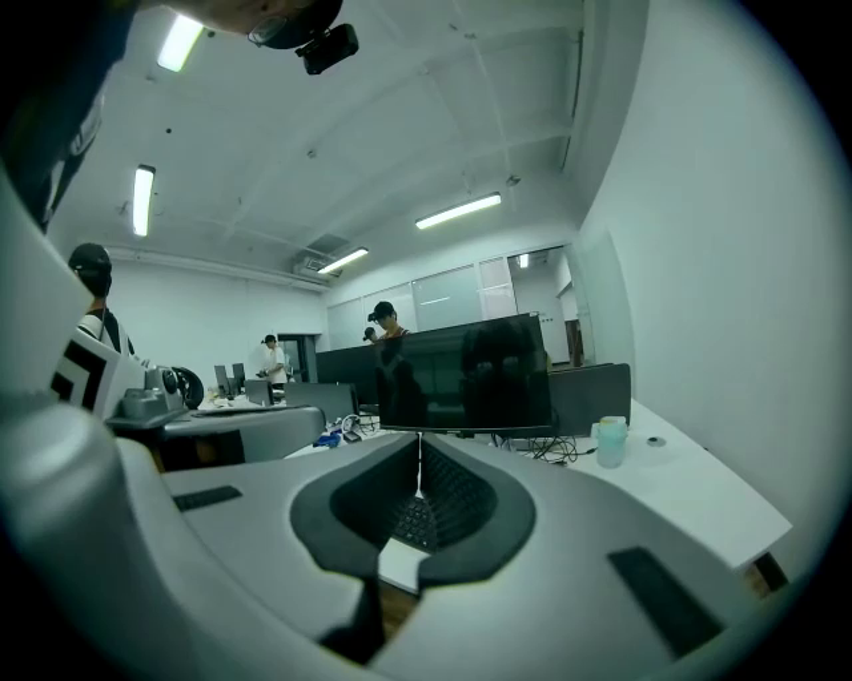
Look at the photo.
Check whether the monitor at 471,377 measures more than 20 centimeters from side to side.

yes

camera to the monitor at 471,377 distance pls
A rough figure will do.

I'd estimate 63 centimeters.

